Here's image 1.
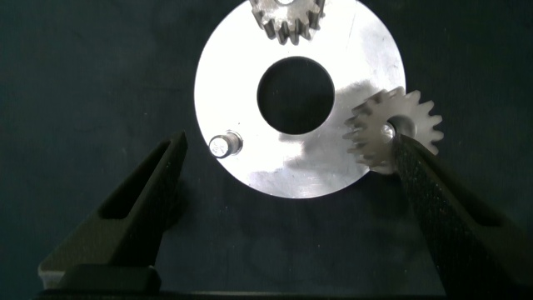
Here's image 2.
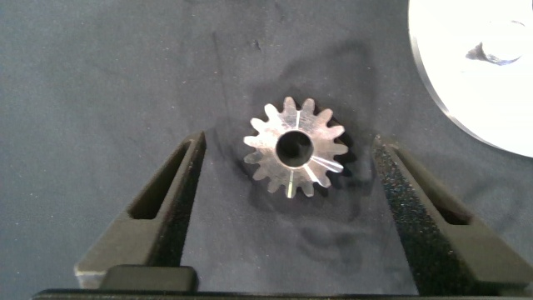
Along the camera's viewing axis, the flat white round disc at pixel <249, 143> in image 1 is 7.3 in out.
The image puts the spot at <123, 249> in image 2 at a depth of 2.6 in.
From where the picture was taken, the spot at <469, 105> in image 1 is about 6.7 in away.
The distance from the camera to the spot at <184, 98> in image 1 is 7.6 in.
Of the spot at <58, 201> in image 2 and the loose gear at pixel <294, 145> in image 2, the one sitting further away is the spot at <58, 201> in image 2.
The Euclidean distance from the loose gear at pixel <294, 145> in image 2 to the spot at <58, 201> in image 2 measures 5.5 in.
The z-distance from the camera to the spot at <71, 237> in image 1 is 2.8 in.
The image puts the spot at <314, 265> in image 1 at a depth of 7.8 in.
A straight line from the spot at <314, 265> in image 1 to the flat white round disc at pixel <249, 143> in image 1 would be 4.0 in long.
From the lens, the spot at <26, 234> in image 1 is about 9.0 in away.
